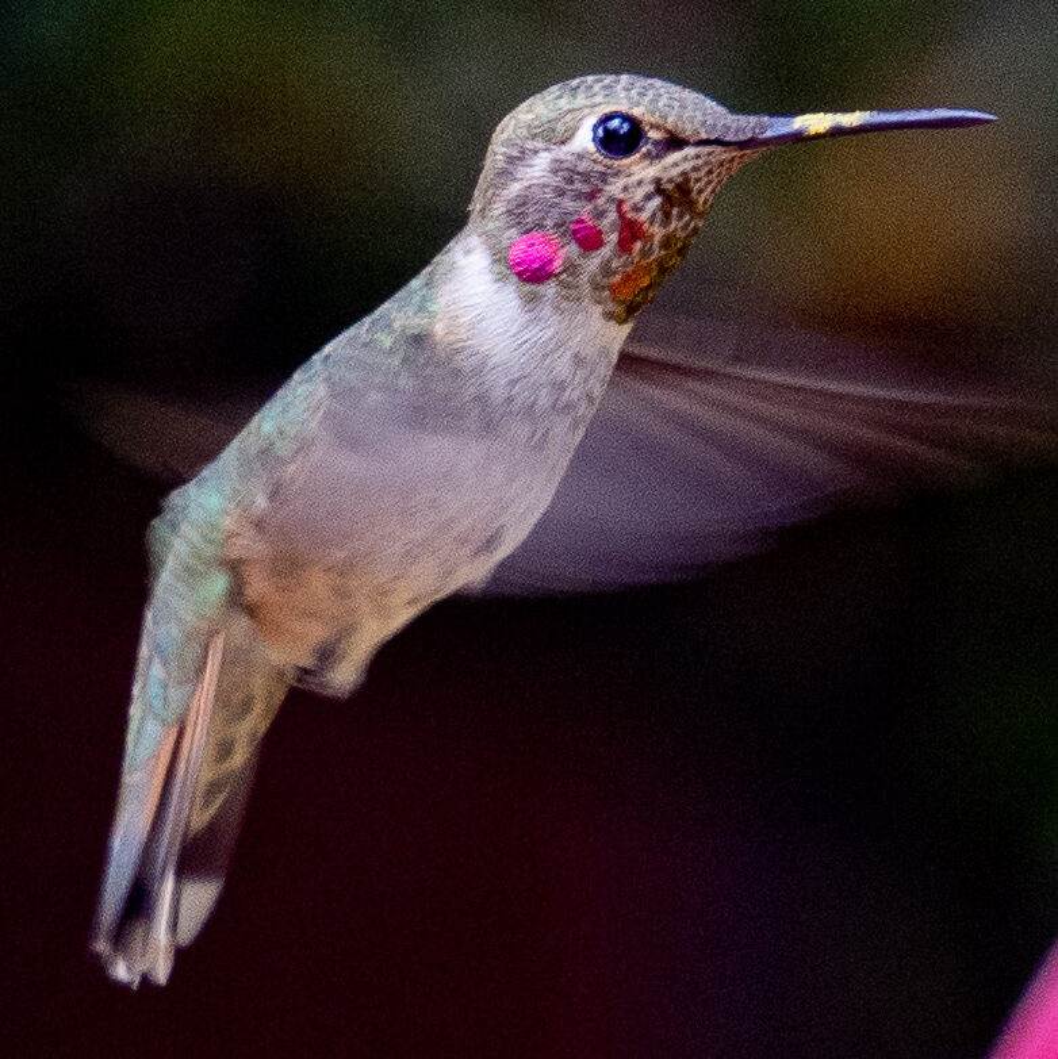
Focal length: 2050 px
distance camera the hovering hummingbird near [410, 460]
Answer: 13.9 cm
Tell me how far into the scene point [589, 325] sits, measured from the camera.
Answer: 13.7 cm
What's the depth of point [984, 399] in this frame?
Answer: 13.2 cm
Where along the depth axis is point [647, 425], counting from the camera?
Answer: 15.6 cm
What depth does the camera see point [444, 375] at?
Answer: 14.0 cm
